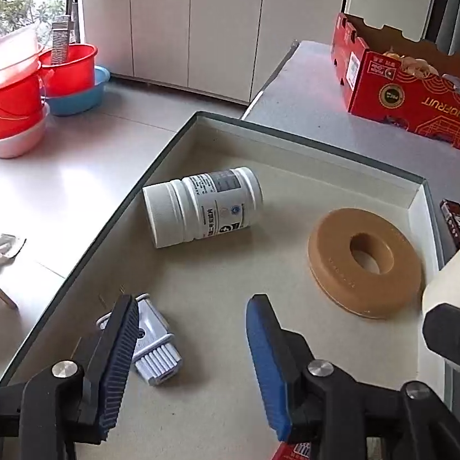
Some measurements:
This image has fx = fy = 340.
- For a grab at the centre of this view, which way would the grab be too far relative to the white tape roll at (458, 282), left or right?
- left
- If someone accidentally deleted half the image and the part of the red cardboard fruit box at (458, 107) survived, which half went, left or right?
- left
- If you removed whichever of the white tape roll or the white bottle at (219, 202) is further left in the image, which would remain?
- the white tape roll
- With y measured downward from the top of the image, whose center has the higher y number, the white tape roll or the white bottle at (219, 202)?
- the white tape roll
- Would the part of the red cardboard fruit box at (458, 107) survive a crop that discards the left half of the image?
- yes
